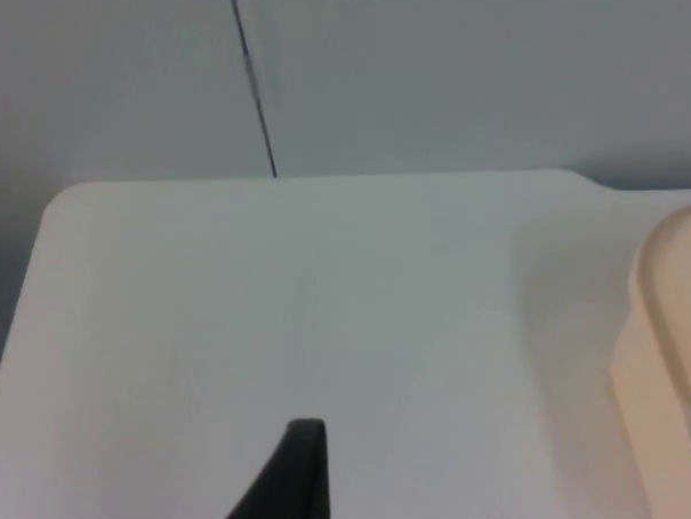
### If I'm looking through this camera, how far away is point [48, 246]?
about 63.3 cm

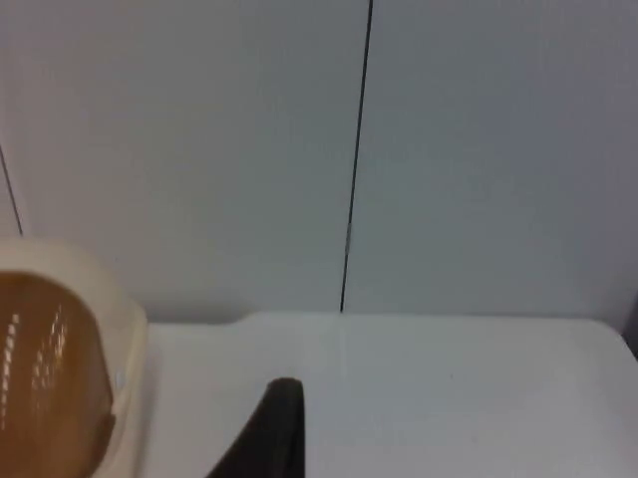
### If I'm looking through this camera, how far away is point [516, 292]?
about 82.3 cm

